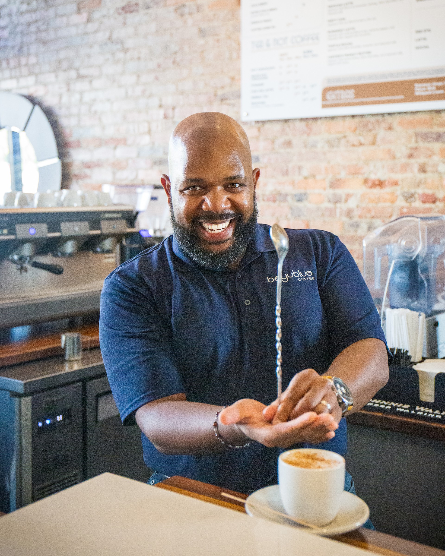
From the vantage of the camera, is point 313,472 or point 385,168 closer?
point 313,472

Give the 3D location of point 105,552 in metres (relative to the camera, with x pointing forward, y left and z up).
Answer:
(0.64, 0.13, -0.30)

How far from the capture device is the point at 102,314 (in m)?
1.33

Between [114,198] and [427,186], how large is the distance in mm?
1788

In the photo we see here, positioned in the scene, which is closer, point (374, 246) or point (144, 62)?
point (374, 246)

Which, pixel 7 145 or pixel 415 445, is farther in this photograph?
pixel 7 145

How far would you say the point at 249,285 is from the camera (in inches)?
54.2

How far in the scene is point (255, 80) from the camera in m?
2.94

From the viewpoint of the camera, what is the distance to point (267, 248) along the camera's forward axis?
57.1 inches

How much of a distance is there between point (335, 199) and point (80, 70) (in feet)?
6.16

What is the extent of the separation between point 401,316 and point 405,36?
52.8 inches

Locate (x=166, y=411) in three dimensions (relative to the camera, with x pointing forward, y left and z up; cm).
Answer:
(113, 11, -26)

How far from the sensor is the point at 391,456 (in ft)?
5.50

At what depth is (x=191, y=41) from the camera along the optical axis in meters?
3.19

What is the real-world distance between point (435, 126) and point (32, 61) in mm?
2641

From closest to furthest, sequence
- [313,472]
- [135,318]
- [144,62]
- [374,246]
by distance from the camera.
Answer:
1. [313,472]
2. [135,318]
3. [374,246]
4. [144,62]

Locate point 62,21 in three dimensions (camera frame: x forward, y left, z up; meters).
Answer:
(3.66, 0.99, 1.59)

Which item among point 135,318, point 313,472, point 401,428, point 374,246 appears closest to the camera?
point 313,472

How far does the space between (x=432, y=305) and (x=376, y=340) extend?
89 cm

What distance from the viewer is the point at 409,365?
67.8 inches

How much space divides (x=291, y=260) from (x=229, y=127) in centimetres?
34

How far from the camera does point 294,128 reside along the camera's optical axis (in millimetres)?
2873

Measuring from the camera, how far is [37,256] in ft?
7.78
